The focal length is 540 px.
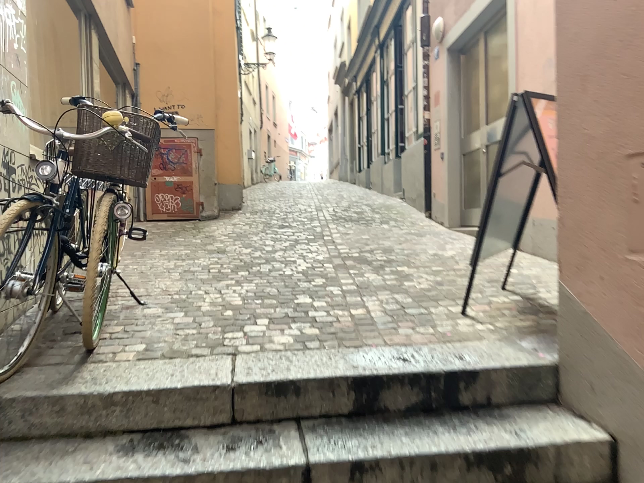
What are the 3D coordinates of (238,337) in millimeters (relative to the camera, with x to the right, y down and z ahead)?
(-361, 443, 2502)

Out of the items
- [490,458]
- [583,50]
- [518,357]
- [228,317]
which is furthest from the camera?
[228,317]

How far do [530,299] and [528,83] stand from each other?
7.09ft

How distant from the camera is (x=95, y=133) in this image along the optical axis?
2283 millimetres

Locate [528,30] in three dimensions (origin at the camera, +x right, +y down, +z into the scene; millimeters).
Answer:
(1750, -1749, 4453)

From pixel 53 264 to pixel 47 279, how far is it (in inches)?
2.5

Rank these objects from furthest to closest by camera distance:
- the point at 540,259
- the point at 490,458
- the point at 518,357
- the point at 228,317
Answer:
the point at 540,259
the point at 228,317
the point at 518,357
the point at 490,458

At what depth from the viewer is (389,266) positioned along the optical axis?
4.18m

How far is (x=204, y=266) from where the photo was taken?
13.7 ft

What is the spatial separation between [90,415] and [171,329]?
791 mm

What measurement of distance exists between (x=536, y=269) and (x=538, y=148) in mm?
1463

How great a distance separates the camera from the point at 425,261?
4.36 m

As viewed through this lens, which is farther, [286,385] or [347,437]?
[286,385]

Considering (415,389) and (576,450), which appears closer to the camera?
(576,450)

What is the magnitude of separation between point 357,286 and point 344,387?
1.61 metres

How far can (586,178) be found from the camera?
1874 mm

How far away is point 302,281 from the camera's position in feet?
12.2

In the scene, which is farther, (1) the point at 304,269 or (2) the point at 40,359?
(1) the point at 304,269

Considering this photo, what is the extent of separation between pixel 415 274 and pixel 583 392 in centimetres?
203

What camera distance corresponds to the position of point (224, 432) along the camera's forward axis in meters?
1.89

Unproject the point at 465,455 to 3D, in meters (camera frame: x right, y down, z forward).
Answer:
(0.48, 0.68, 1.72)

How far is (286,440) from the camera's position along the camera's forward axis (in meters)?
1.80

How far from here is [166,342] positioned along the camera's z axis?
244 centimetres
